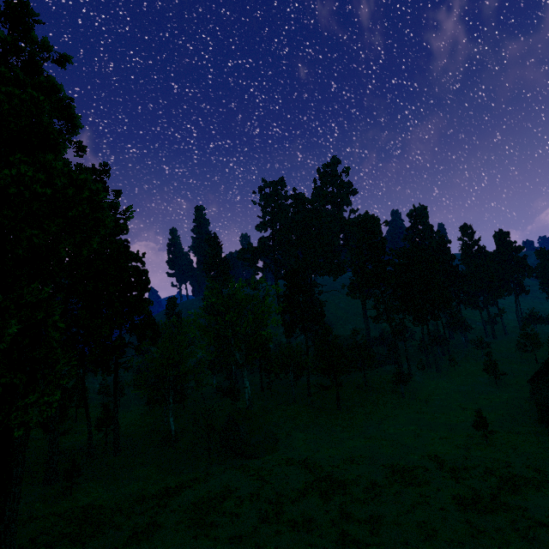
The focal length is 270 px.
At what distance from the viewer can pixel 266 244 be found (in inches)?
3110

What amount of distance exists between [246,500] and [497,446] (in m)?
27.7

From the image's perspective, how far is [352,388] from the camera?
53.6m

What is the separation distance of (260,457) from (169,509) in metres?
12.2

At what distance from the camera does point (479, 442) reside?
31.8 meters

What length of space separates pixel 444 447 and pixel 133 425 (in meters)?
48.7

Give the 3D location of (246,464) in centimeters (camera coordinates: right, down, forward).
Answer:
(-333, 2267, 3275)

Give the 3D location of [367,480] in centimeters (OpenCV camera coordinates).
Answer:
(920, 2040, 2714)

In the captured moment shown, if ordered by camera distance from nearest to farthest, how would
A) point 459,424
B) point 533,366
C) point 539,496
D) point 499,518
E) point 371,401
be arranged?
1. point 499,518
2. point 539,496
3. point 459,424
4. point 371,401
5. point 533,366

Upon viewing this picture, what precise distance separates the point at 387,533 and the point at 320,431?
2092 cm

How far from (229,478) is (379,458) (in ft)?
55.6

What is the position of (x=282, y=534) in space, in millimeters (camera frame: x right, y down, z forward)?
(613, 19576, 20641)

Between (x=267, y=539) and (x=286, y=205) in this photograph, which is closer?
(x=267, y=539)

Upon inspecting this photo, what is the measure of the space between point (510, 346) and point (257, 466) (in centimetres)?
7230

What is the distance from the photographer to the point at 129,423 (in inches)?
2009

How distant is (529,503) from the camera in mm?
20750

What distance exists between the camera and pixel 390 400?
159ft

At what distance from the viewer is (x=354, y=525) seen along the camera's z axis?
68.6 ft

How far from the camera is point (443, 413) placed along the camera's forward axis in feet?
136

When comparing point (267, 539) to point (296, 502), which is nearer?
point (267, 539)

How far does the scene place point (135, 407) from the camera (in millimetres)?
62719

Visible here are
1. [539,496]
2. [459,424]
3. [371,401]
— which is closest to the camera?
[539,496]

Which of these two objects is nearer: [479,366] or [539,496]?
[539,496]
